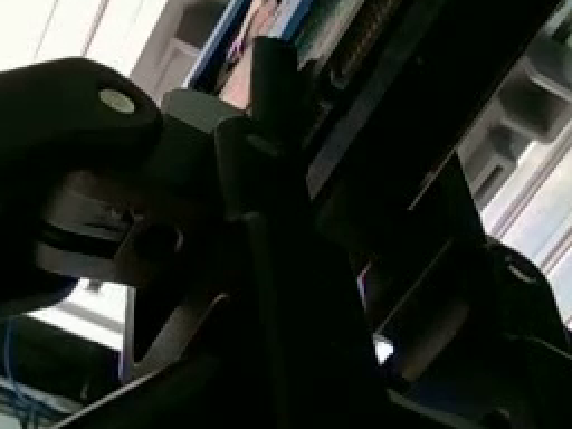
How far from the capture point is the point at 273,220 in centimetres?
9.9

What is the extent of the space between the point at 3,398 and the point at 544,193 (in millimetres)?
1218

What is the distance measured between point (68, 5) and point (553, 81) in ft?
0.809

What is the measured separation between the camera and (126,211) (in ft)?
0.348

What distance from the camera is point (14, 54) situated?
0.467m

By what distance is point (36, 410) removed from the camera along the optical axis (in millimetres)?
1442

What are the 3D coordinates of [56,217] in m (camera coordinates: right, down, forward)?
(-0.027, 0.000, 0.104)

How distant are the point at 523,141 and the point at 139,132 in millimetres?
397

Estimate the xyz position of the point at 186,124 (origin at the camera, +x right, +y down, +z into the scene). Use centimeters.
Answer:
(-1.3, -1.2, 11.9)

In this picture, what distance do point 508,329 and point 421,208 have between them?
0.029 meters

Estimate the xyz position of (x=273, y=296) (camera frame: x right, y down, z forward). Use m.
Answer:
(-0.001, 0.008, 0.087)

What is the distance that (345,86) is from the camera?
5.13 inches

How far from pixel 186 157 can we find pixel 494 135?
1.254 ft

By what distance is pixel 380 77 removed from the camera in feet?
0.408

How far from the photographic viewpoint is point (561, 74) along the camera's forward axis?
43.9 centimetres

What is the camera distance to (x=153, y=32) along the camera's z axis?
454 mm

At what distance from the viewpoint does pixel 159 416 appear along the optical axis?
0.077m
